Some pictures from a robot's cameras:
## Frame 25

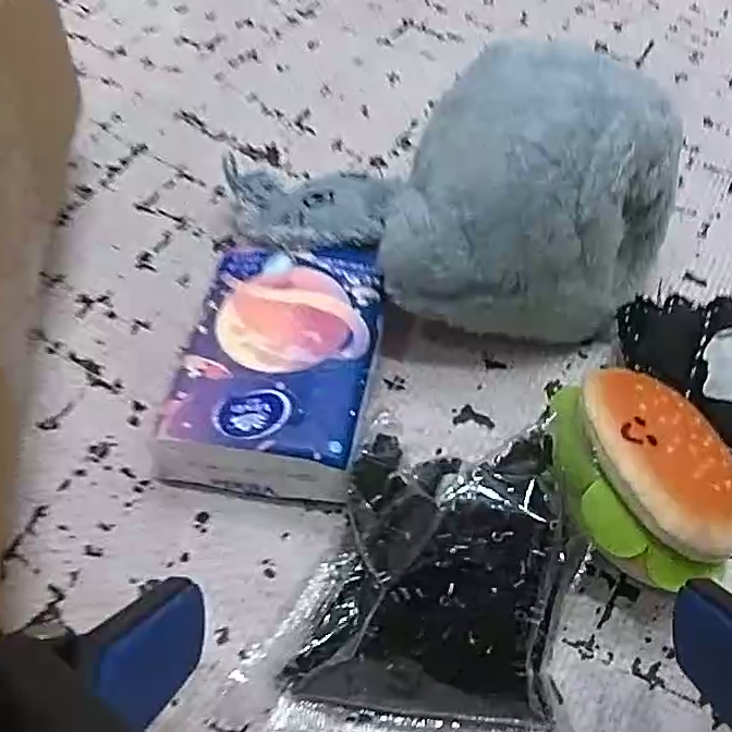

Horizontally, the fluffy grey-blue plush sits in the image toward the right.
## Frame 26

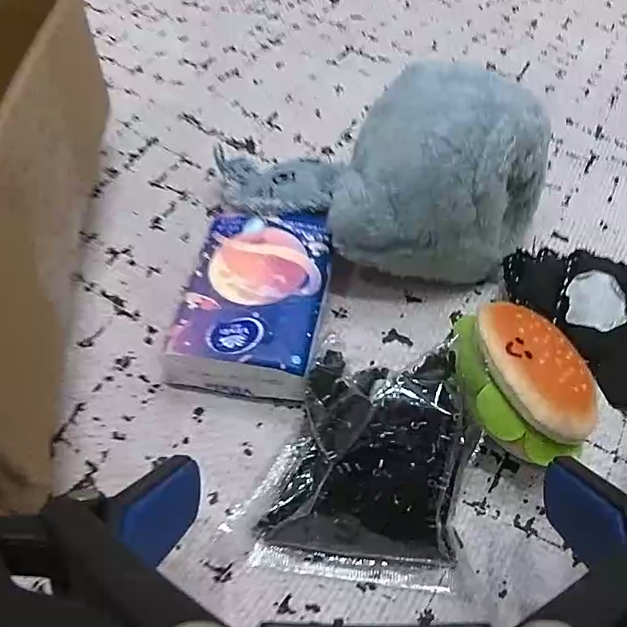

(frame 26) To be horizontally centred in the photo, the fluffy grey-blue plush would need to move left.
